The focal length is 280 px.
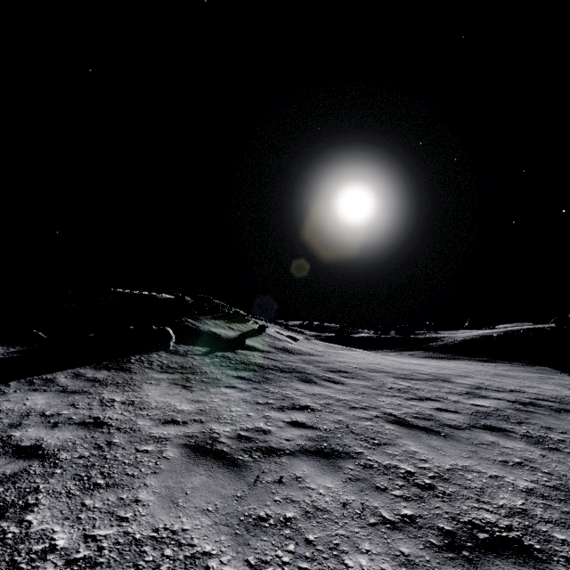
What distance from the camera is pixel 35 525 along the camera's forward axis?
2.63 m

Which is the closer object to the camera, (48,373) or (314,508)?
(314,508)

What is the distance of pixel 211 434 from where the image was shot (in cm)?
483

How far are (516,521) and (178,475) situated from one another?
393cm

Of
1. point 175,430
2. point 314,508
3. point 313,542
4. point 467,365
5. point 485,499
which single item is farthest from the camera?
point 467,365

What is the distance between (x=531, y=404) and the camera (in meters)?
8.18

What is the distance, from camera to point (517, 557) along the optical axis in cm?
267

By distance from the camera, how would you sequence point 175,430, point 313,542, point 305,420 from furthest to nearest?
point 305,420 > point 175,430 > point 313,542

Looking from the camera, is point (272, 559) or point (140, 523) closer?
point (272, 559)

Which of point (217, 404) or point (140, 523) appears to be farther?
point (217, 404)

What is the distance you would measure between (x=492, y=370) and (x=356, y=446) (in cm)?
1392

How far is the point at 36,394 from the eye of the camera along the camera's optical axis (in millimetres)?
6195

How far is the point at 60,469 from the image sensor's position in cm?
352

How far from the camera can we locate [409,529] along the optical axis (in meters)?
2.92

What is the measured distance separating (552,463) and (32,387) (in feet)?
34.2

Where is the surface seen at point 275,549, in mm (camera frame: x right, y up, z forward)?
(-84, -2373, 2553)

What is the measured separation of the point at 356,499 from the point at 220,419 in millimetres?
3010

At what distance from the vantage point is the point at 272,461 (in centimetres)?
407

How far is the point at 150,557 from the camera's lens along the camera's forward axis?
238 centimetres

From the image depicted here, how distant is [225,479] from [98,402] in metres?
4.02

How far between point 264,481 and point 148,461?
1601 mm

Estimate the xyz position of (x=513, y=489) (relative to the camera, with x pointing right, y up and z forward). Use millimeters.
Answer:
(3048, -2727, 3803)

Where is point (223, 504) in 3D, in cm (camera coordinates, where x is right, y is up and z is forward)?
(-67, -239, 310)
